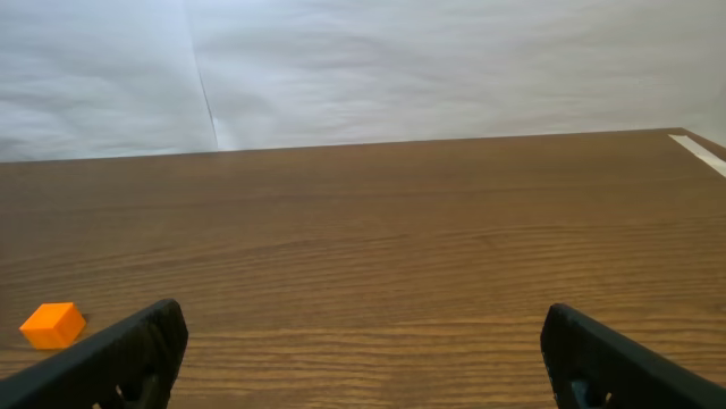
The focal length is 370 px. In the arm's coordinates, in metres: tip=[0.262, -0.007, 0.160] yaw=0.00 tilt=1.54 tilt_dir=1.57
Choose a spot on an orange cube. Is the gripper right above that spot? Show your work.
Orange cube: at (51, 328)
Where the gripper would land: below the image
Error right in the image: about -0.258 m
Error up in the image: about 0.133 m
Image right, in the arm's axes = (cos(yaw), sin(yaw)) = (cos(0.00), sin(0.00)) = (1.000, 0.000)
Image up, in the arm's axes = (-sin(yaw), cos(yaw)) = (0.000, 1.000)
Move = error right * image right + error up * image up = -0.258 * (1.000, 0.000) + 0.133 * (0.000, 1.000) = (-0.258, 0.133) m
New position = tip + move = (0.262, -0.007) + (-0.258, 0.133) = (0.004, 0.126) m
Distance to move = sqrt((-0.258)^2 + 0.133^2) = 0.290 m
Lined up (within 0.02 m)? 0.290 >= 0.02, so no
